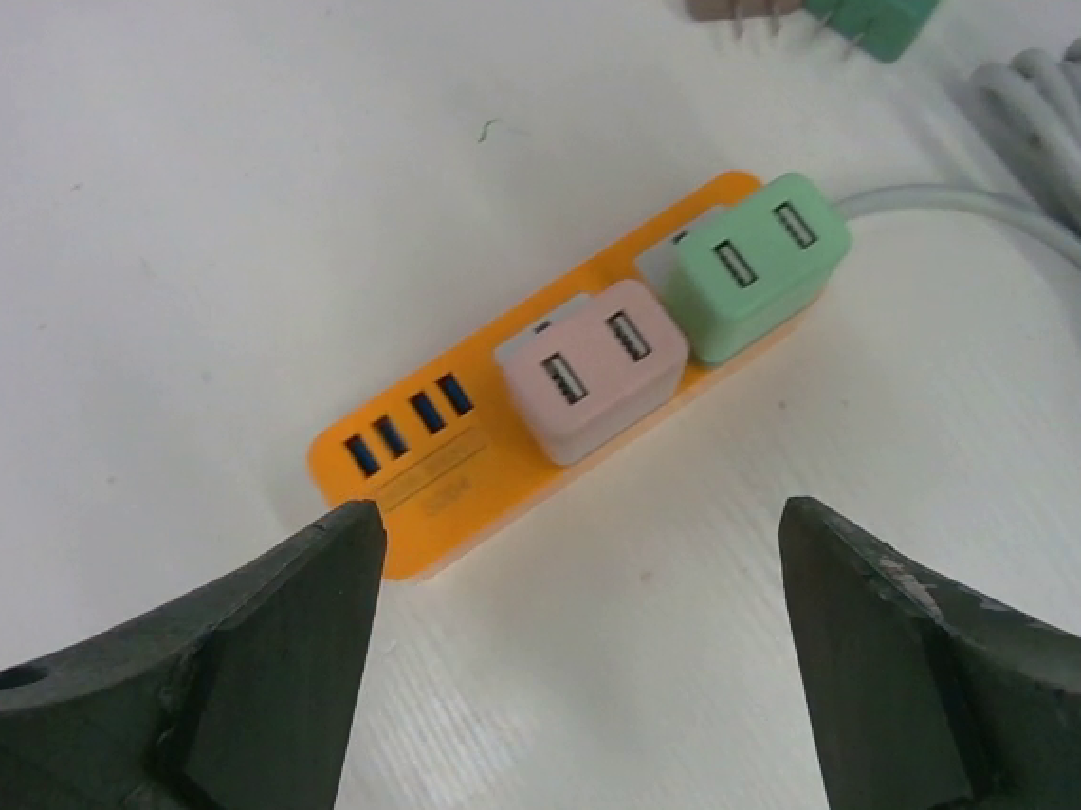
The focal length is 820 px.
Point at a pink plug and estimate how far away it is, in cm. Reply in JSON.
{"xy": [590, 361], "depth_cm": 18.9}
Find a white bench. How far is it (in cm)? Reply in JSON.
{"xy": [59, 184], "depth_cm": 27.6}
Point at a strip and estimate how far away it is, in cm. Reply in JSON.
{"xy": [427, 486], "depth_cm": 22.8}
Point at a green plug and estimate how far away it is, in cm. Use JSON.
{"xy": [753, 260], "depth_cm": 19.5}
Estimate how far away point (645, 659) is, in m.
0.25
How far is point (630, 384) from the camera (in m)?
0.19
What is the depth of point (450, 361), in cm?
23.6
